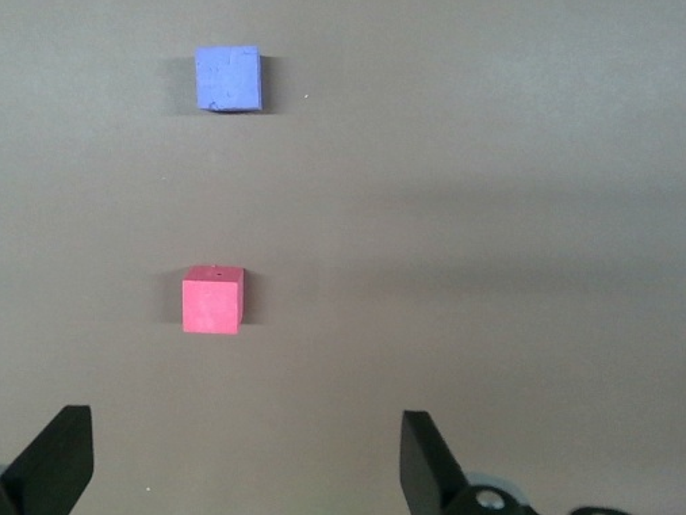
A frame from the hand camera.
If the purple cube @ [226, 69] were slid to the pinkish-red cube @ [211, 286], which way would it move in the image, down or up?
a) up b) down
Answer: b
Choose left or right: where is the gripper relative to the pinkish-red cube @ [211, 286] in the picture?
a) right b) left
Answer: a
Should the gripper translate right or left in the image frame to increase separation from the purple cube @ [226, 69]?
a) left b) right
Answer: b
